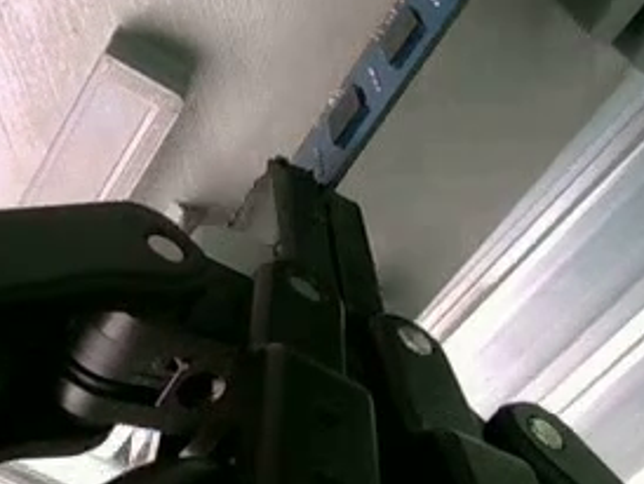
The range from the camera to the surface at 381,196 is 8 in.
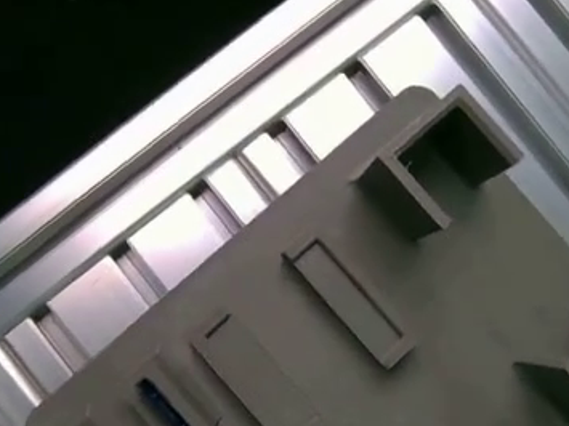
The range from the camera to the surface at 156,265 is 10 in.
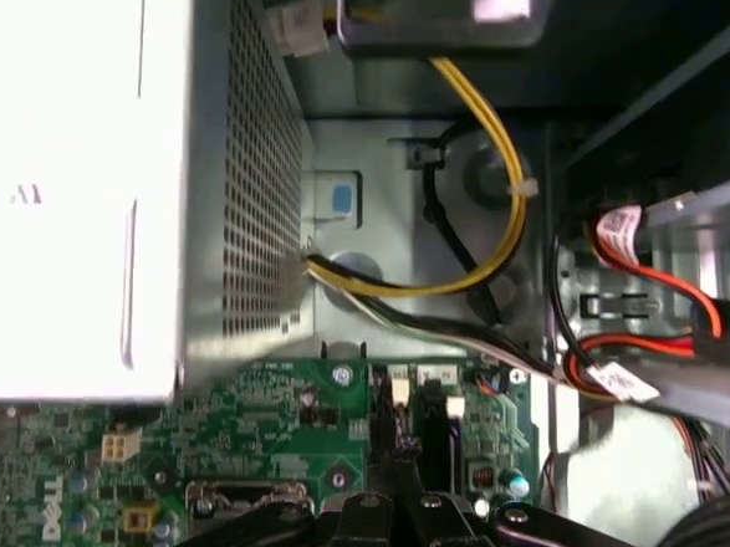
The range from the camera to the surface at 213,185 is 3 in.
